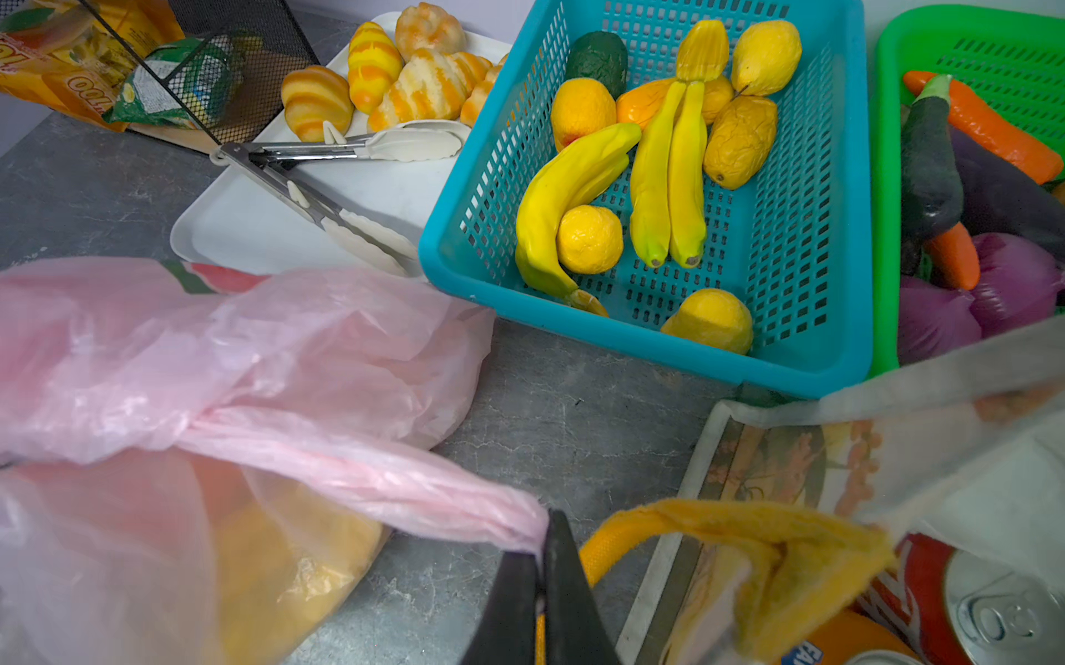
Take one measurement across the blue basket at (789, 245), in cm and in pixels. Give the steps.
Real span ≈ 27.2 cm
Edges: (440, 198), (870, 198)
Span in the image = 870 − 440 = 430 px
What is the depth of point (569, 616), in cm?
6.2
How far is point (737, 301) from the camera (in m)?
0.267
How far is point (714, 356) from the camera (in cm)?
19.9
